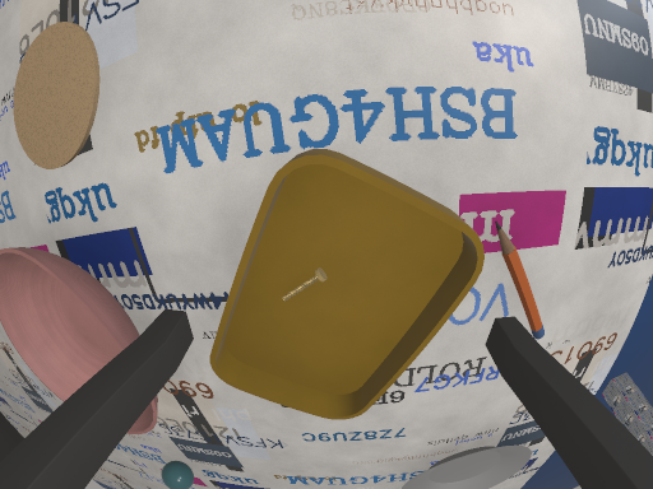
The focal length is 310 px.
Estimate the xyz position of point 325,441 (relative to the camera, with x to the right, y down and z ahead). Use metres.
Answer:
(-0.001, 0.177, 0.235)

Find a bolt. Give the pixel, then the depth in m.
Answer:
(308, 283), 0.157 m

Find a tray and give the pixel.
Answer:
(362,292)

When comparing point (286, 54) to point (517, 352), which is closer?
point (517, 352)

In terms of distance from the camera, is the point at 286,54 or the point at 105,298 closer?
the point at 286,54

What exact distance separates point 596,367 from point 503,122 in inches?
10.12

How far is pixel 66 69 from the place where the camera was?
0.372 ft

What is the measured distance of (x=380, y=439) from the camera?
0.760 ft

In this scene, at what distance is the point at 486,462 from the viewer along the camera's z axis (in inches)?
10.00

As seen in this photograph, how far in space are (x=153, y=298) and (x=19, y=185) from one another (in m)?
0.15

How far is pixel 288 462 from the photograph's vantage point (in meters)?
0.26

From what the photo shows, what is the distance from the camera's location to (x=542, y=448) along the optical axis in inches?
10.14

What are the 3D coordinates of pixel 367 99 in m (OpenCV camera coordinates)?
(0.019, -0.065, 0.126)

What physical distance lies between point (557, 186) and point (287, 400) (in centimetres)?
21.0

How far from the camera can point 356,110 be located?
0.420ft

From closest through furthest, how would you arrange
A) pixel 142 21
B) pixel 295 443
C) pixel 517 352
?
pixel 517 352, pixel 142 21, pixel 295 443

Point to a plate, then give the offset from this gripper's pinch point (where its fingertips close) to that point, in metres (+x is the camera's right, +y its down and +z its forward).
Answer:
(473, 469), offset (0.167, 0.234, 0.165)

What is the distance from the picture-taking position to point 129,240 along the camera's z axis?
6.36 inches

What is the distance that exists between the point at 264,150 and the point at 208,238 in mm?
58

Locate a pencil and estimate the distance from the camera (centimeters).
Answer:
(520, 283), 15.0 centimeters

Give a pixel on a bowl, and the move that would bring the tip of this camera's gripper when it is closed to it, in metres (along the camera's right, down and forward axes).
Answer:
(63, 322), offset (-0.239, 0.040, 0.099)

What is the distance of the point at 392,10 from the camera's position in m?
0.11

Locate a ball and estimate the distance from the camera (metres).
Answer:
(177, 475), 0.260 metres
